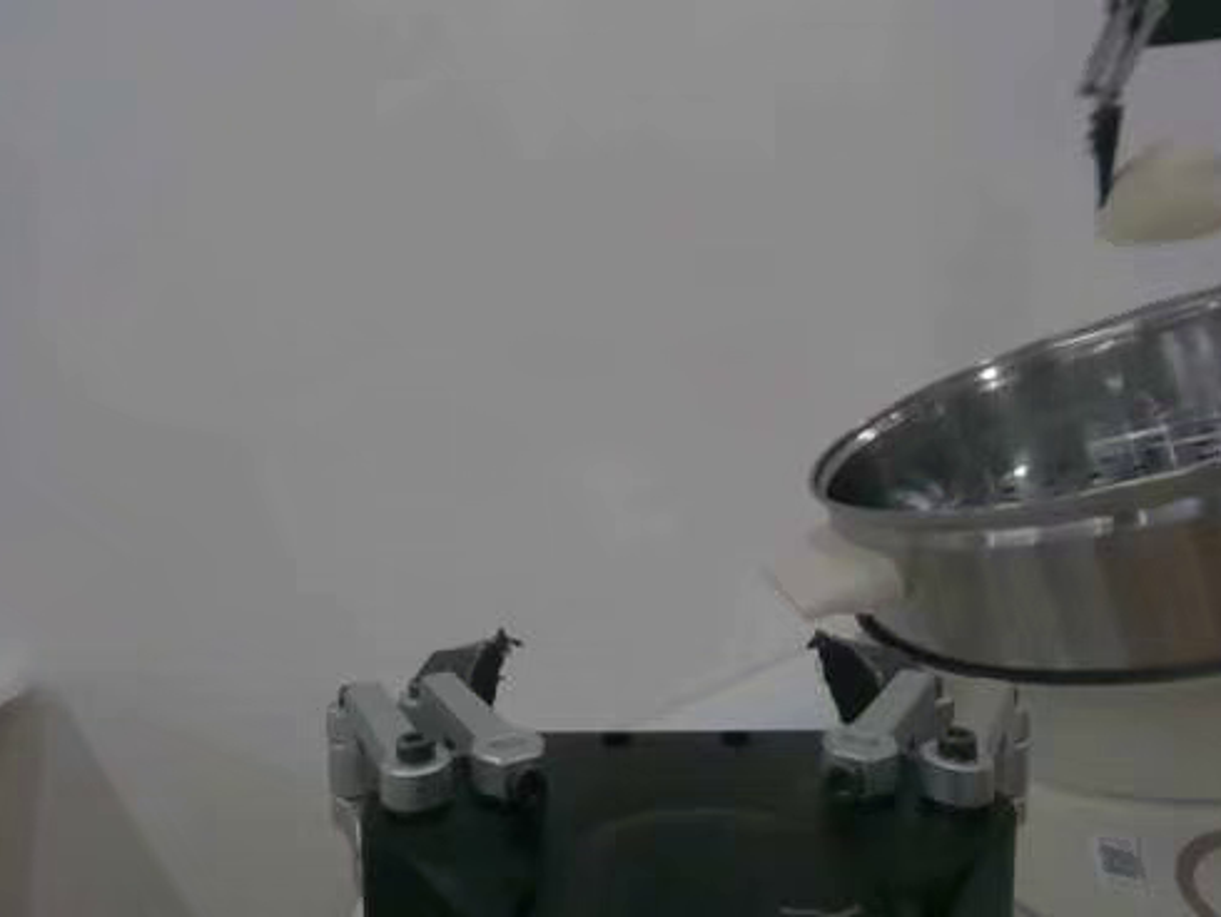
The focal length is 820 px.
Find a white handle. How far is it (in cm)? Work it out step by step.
Position in the image: (833, 576)
Edges: (798, 610), (872, 552)
Size in the image = sqrt((872 - 798)^2 + (610 - 552)^2) = 94 px
True size ≈ 4.3 cm
Distance = focal length * true size / size in the image = 820 * 4.3 / 94 = 37.5 cm
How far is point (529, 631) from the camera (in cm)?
72.6
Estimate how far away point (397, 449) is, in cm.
68.8
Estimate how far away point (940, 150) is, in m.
0.682
